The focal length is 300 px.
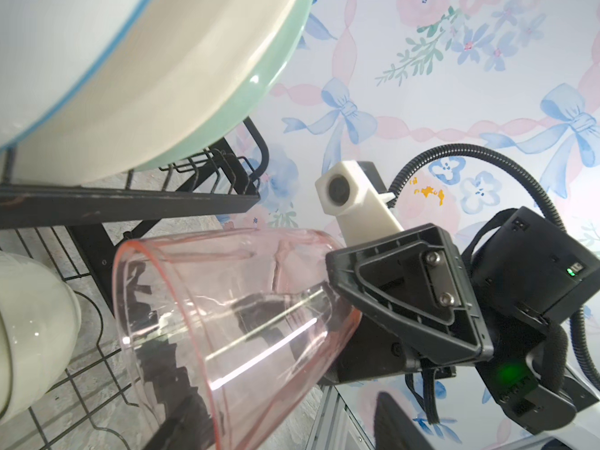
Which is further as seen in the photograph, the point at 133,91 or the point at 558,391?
the point at 558,391

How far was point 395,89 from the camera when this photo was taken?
620 millimetres

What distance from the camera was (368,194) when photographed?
22.1 cm

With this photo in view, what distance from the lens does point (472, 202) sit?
0.59 meters

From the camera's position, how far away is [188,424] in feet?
0.25

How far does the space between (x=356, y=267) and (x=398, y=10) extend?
2.125ft

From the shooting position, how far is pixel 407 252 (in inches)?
6.43

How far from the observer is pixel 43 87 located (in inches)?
2.61

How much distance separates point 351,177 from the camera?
21.8cm

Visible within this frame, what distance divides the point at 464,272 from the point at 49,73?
0.615ft

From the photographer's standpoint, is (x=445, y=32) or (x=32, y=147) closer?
(x=32, y=147)

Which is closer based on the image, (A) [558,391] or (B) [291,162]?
(A) [558,391]

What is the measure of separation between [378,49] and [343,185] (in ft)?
1.69

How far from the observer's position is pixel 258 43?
0.10 meters

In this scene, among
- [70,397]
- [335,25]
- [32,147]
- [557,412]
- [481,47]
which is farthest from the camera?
[335,25]

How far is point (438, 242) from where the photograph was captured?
0.17 meters

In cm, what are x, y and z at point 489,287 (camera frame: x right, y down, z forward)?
(13.2, 4.2, 21.4)

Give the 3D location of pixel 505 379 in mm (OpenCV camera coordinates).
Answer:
(159, 113, 235)

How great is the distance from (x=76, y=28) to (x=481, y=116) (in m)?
0.66

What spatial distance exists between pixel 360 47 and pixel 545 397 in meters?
0.62

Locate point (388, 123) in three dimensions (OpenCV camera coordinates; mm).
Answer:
(178, -192, 628)

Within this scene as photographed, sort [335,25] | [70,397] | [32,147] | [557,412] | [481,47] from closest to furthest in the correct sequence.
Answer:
[32,147], [557,412], [70,397], [481,47], [335,25]
